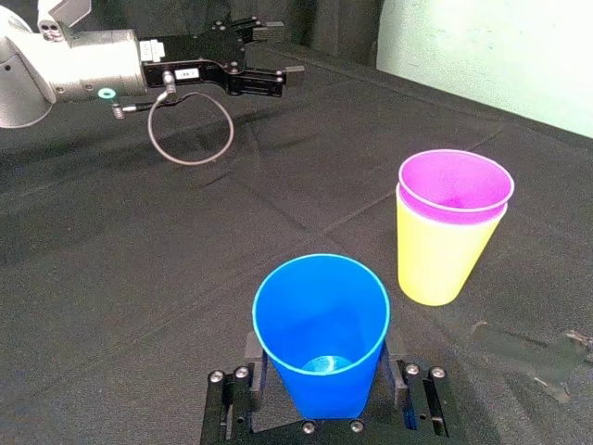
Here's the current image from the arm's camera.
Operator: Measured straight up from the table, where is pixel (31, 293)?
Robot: Roughly 0.0 cm
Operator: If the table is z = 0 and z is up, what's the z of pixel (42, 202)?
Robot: Roughly 0.0 cm
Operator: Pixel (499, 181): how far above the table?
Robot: Roughly 9.0 cm
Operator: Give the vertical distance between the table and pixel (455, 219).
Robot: Roughly 8.7 cm
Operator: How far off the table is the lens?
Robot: Roughly 21.8 cm
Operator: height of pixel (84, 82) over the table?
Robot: Roughly 11.9 cm
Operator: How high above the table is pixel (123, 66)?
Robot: Roughly 12.7 cm
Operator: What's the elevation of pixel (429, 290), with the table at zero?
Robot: Roughly 1.7 cm
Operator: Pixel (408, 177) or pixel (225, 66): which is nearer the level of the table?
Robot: Pixel (408, 177)
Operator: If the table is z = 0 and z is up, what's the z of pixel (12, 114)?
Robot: Roughly 10.2 cm
